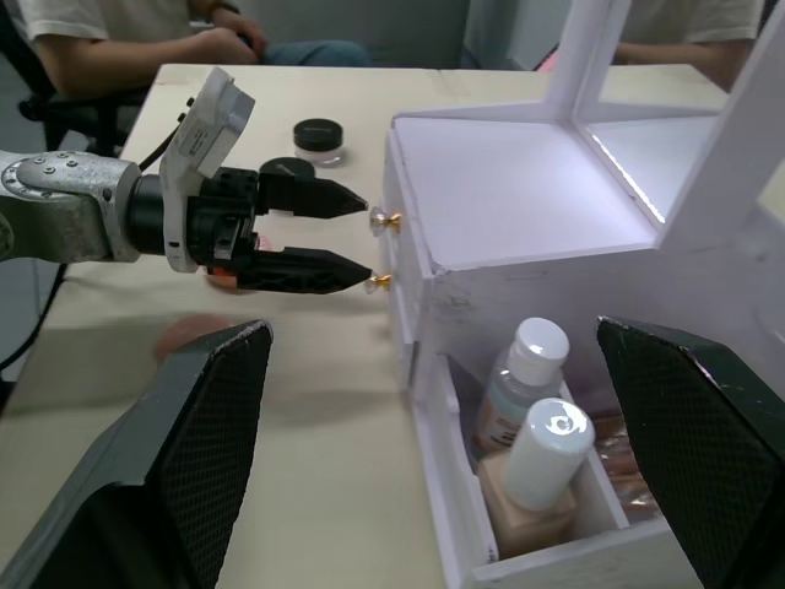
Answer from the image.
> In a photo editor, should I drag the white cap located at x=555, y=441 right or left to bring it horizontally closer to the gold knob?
Left
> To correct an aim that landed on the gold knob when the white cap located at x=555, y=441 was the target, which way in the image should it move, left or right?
Right
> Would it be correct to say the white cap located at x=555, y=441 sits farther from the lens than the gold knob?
No
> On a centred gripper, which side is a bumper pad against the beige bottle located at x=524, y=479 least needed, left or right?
Left
